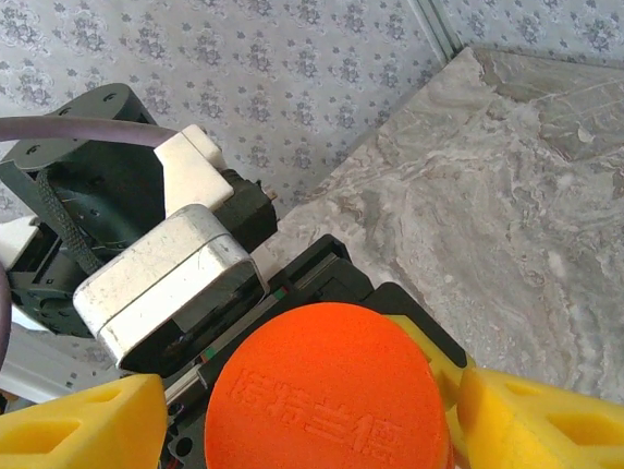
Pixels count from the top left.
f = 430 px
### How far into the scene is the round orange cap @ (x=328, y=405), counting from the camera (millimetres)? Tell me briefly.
The distance between the lens and the round orange cap @ (x=328, y=405) is 84 mm.

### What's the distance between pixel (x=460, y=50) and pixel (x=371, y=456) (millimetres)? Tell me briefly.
A straight line from pixel (x=460, y=50) to pixel (x=371, y=456) would be 883 mm long.

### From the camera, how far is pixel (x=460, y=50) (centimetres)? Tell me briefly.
In this image, the depth of pixel (x=460, y=50) is roughly 81.7 cm.

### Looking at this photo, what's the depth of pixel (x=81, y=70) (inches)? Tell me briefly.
The range from the camera to pixel (x=81, y=70) is 24.9 in.

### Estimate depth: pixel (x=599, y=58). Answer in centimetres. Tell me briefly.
From the viewpoint of this photo, pixel (x=599, y=58) is 56.8 cm away.

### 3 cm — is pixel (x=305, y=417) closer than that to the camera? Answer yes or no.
no

